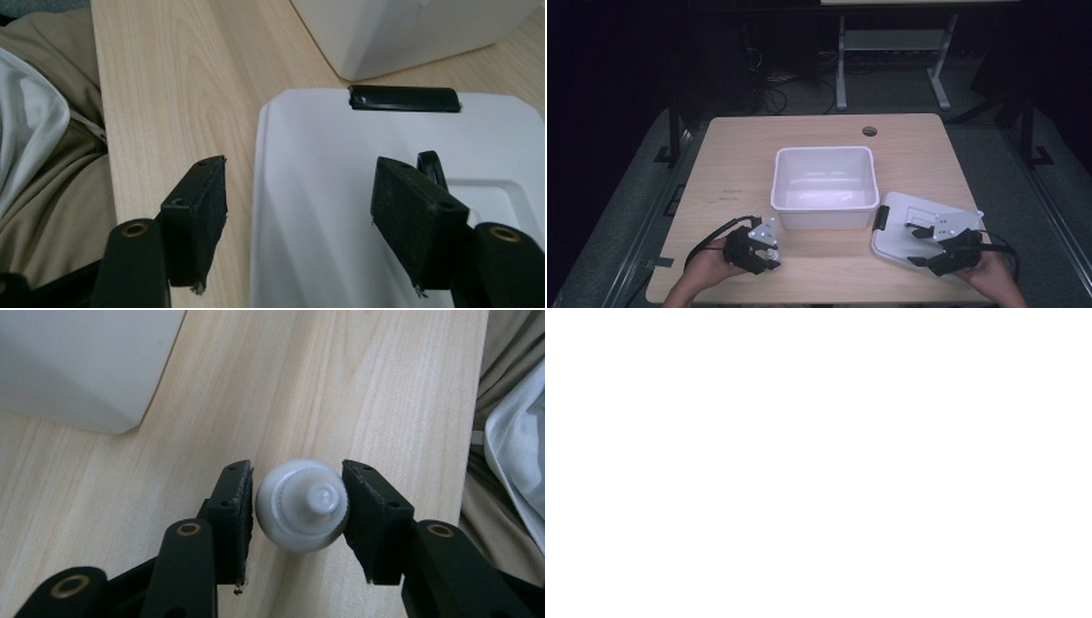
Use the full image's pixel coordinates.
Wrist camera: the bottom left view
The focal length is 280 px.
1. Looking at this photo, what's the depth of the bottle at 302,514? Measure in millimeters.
82 millimeters
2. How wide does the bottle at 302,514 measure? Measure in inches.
1.1 inches
